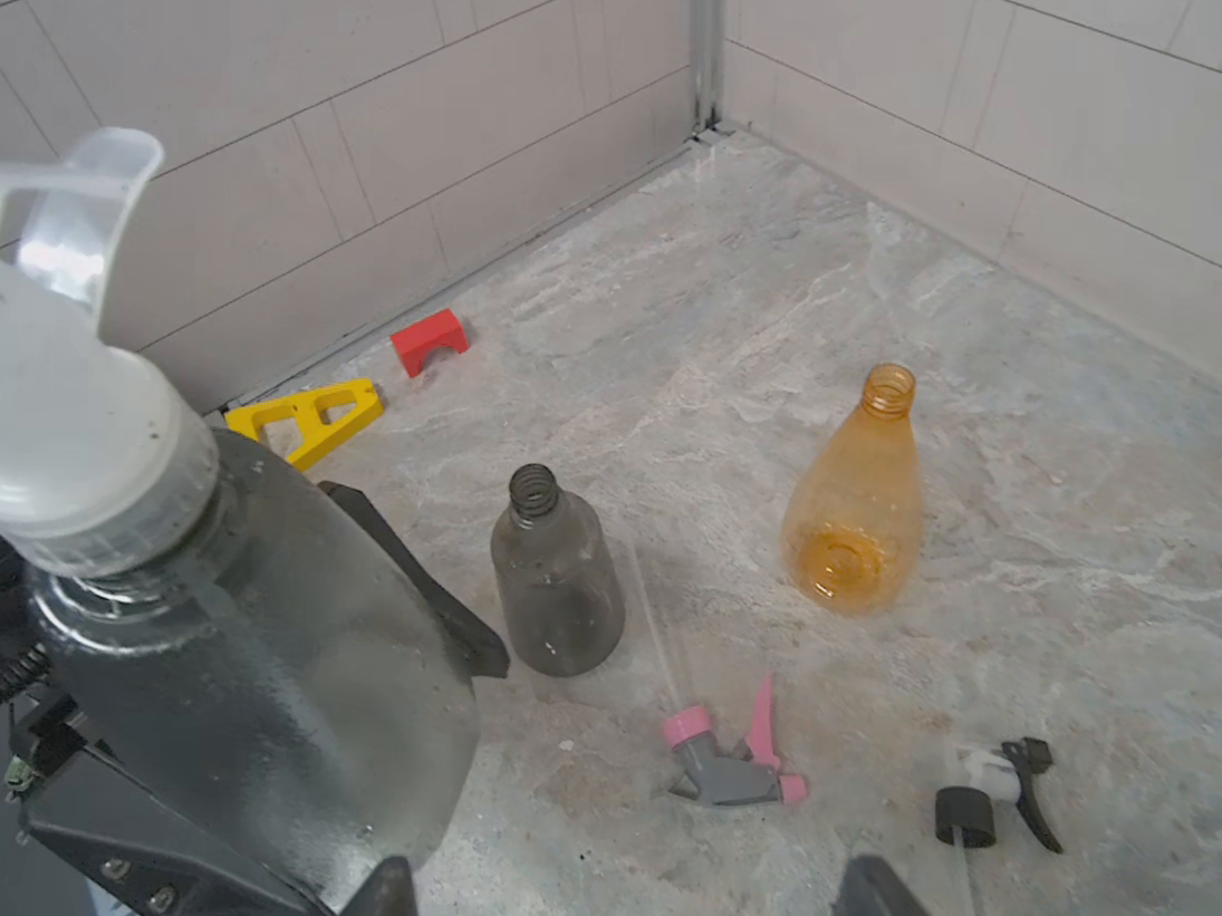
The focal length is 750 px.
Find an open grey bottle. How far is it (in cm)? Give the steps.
Location: (554, 574)
Opposite edges: (498, 585), (610, 553)
Size in pixels = √((610 - 498)² + (585 - 553)²) = 116 px
Real size ≈ 7.0 cm
Distance = focal length × real size / size in pixels = 750 × 7.0 / 116 = 45.3 cm
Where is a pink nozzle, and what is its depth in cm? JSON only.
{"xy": [729, 764], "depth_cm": 45.8}
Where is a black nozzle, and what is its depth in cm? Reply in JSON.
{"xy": [994, 790], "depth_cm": 44.3}
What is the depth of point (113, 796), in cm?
18.9
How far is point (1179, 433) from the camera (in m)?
0.59
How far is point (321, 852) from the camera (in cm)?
17.8
